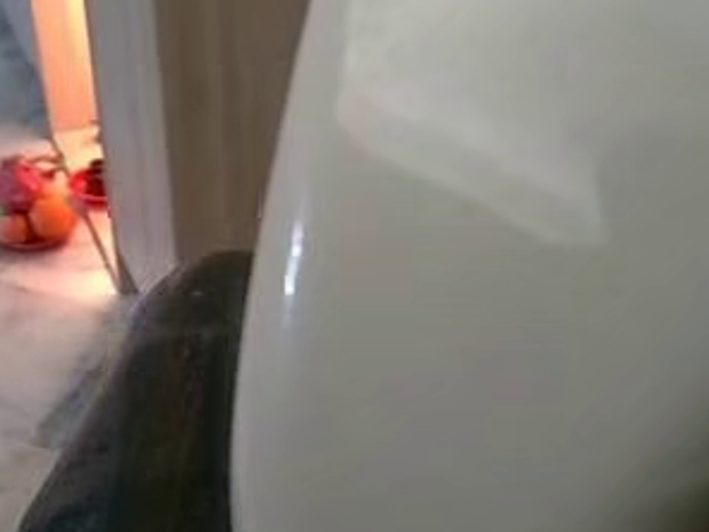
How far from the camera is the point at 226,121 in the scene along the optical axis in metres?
0.988

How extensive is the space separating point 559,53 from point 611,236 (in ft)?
0.043

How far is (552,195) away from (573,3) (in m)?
0.013

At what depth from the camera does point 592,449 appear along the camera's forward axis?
0.234 ft

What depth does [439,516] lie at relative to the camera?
0.077m

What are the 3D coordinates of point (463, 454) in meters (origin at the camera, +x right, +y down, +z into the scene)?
(0.008, 0.014, 0.075)

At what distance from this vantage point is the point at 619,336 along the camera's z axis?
0.070 m

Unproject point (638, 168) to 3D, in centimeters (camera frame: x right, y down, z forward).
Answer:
(1.9, -0.6, 6.8)

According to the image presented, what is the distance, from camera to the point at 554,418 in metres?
0.072

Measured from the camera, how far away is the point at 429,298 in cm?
7.2

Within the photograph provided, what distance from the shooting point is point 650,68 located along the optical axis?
67 mm

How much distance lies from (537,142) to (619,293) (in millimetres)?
12

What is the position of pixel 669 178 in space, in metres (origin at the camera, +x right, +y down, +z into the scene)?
(0.021, -0.006, 0.068)

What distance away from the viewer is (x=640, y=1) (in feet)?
0.219

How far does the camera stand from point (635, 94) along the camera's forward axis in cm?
6.8
